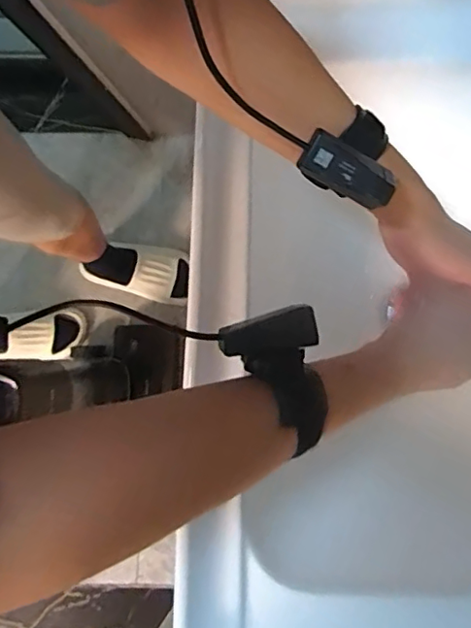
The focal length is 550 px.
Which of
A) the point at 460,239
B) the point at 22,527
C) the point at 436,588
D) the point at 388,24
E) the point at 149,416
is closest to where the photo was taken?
the point at 22,527

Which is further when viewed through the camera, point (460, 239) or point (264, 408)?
point (460, 239)

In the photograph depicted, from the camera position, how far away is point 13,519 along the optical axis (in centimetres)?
30.8

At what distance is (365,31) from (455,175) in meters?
0.200

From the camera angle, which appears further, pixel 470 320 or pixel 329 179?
pixel 470 320

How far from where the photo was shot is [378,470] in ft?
1.920

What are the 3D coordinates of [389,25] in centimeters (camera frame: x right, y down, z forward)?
(18.0, -33.6, 57.8)

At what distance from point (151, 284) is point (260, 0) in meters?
1.103

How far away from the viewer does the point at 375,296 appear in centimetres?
67.6

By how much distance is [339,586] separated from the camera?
0.540 meters

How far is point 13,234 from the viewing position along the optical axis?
2.941 feet

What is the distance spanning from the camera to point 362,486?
58.0cm

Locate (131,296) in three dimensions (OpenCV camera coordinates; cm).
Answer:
(-25.4, -5.6, 152.3)

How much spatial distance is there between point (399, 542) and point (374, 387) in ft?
0.776

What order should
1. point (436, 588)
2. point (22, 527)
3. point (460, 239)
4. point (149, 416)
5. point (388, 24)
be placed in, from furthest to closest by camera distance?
point (388, 24)
point (436, 588)
point (460, 239)
point (149, 416)
point (22, 527)

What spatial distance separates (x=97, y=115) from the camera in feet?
5.159

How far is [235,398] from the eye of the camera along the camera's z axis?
0.393 metres

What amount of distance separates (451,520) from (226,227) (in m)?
0.381

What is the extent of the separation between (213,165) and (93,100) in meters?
1.132

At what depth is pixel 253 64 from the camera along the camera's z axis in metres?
0.378

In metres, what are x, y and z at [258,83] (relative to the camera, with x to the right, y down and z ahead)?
(0.019, -0.169, 0.384)

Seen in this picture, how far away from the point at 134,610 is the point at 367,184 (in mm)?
1423

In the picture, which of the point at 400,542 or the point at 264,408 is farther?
the point at 400,542
